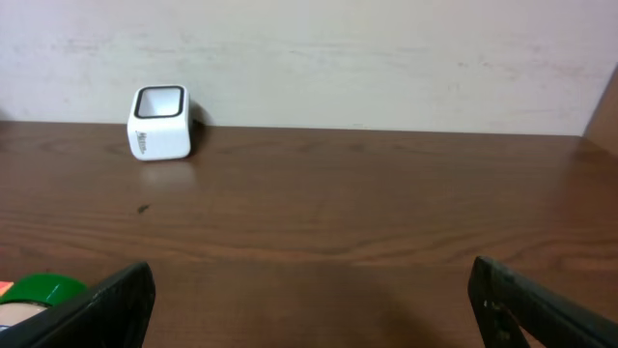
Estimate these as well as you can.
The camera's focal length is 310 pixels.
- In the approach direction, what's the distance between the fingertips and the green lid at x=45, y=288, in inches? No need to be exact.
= 3
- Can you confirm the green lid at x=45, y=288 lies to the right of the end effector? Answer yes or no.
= No.
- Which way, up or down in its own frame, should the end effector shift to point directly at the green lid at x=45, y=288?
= down
